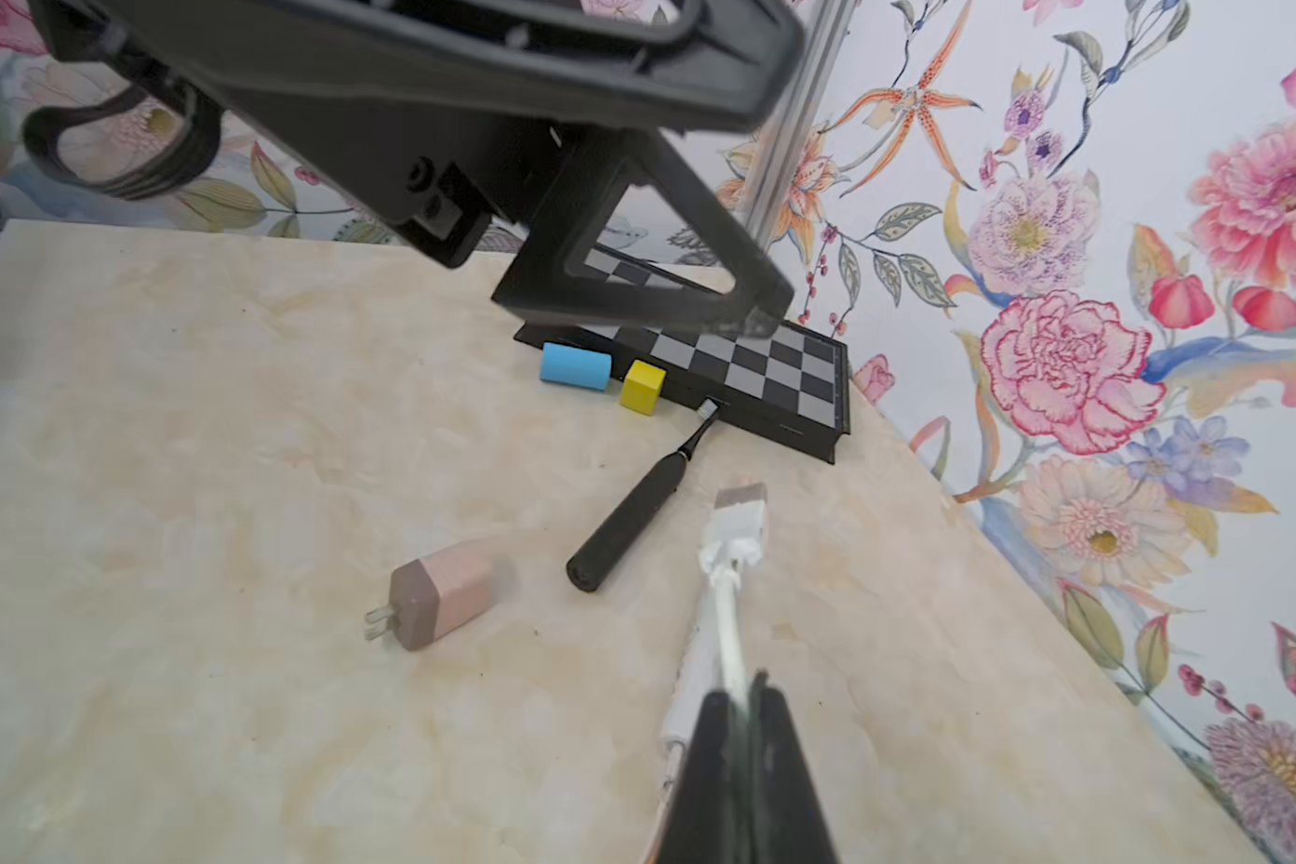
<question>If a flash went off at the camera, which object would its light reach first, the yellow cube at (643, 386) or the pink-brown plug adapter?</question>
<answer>the pink-brown plug adapter</answer>
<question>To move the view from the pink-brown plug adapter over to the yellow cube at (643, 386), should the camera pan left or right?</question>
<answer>right</answer>
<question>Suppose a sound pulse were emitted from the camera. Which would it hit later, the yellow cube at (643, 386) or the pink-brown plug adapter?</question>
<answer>the yellow cube</answer>
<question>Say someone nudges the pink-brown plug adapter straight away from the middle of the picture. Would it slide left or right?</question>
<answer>left</answer>
